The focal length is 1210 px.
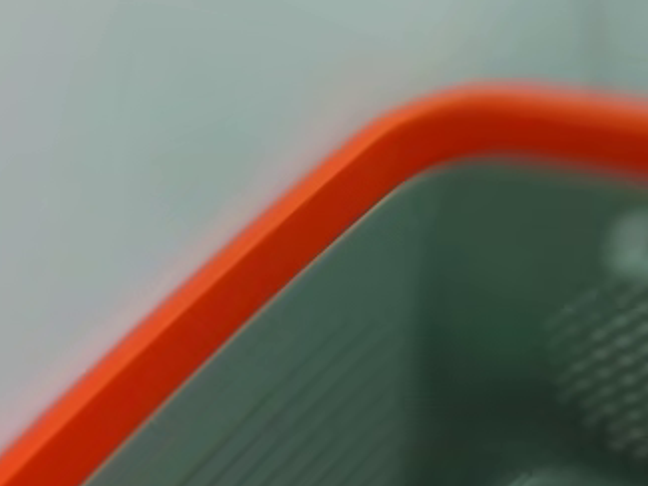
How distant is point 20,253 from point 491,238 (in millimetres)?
171

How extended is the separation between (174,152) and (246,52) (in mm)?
38

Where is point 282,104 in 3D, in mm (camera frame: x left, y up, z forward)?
(14, 45, 393)

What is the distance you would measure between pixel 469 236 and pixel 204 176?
108mm

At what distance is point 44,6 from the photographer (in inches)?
12.45

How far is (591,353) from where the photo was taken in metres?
0.450

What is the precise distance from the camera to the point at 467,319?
0.463 m

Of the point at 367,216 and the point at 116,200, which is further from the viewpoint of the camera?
the point at 367,216

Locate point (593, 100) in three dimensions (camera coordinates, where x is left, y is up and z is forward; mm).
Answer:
(-88, 46, 390)

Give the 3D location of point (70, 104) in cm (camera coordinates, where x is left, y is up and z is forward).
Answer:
(6.8, 3.8, 33.2)

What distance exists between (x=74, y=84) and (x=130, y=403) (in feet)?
0.331

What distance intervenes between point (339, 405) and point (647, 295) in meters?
0.117

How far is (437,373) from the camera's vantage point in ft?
1.567

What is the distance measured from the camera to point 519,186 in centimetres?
41.2

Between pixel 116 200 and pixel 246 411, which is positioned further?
pixel 246 411

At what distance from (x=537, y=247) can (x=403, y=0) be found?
0.325ft

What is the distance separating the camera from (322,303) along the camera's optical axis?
0.419 metres

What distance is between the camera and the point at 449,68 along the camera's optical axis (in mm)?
452

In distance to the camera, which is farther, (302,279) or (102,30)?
(302,279)

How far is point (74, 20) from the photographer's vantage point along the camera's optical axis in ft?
1.063

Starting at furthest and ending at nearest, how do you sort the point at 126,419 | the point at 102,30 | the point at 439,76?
the point at 439,76, the point at 126,419, the point at 102,30

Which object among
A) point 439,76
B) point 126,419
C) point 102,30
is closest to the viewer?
point 102,30

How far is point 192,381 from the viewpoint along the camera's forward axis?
388mm
